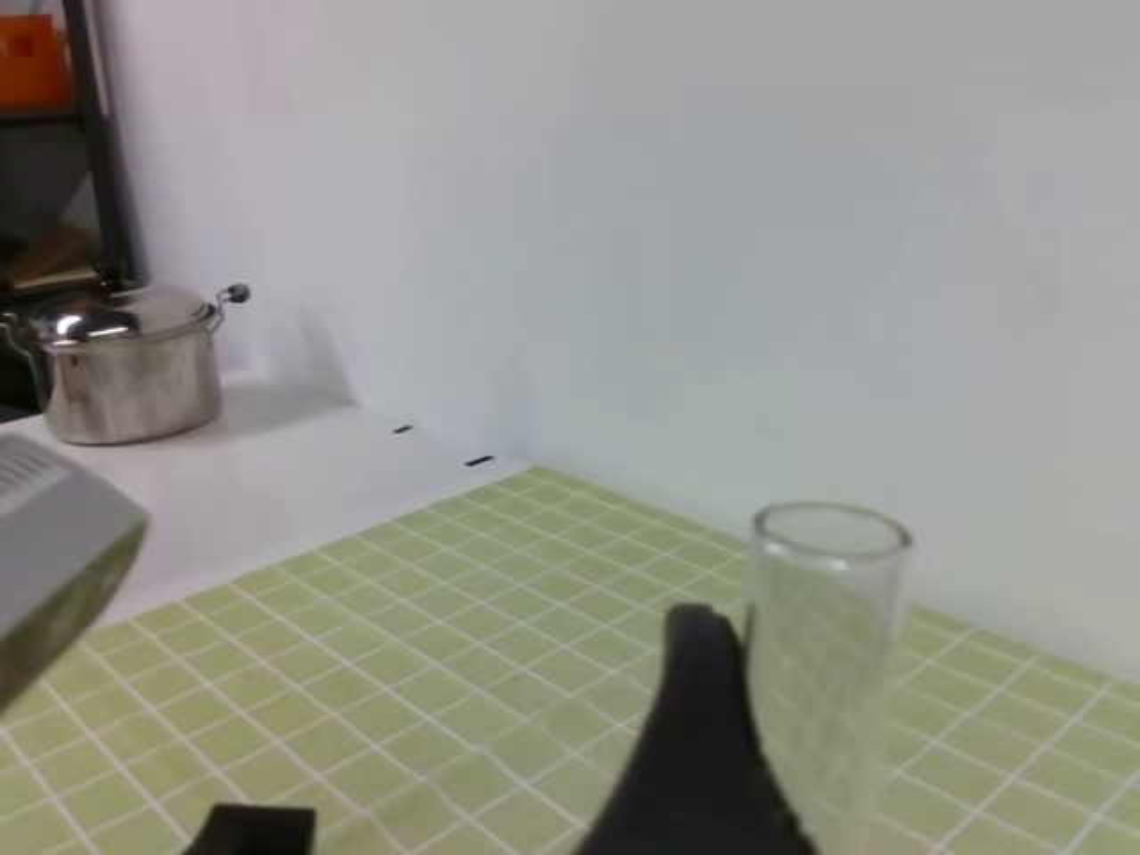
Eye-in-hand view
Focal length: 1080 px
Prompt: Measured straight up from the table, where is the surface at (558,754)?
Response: 0 mm.

